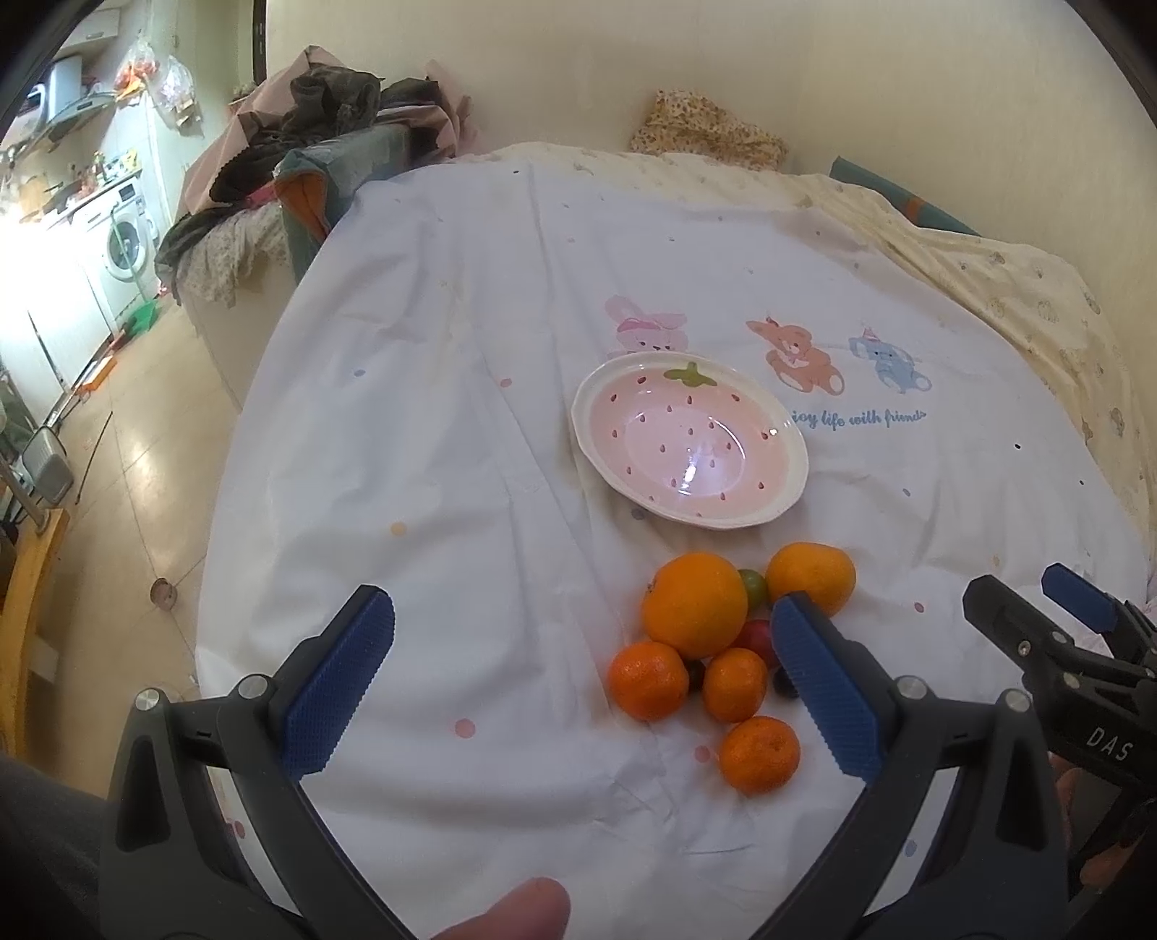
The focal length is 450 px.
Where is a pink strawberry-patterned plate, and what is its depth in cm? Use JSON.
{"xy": [785, 500], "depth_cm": 31.1}
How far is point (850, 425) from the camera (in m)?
0.398
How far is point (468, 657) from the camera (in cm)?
21.7
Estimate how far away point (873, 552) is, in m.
0.298
